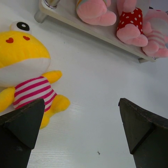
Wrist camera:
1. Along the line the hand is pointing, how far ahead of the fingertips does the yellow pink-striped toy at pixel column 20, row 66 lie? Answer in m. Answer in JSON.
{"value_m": 0.079}
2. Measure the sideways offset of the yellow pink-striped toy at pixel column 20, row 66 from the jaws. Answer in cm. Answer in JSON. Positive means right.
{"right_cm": -10.0}
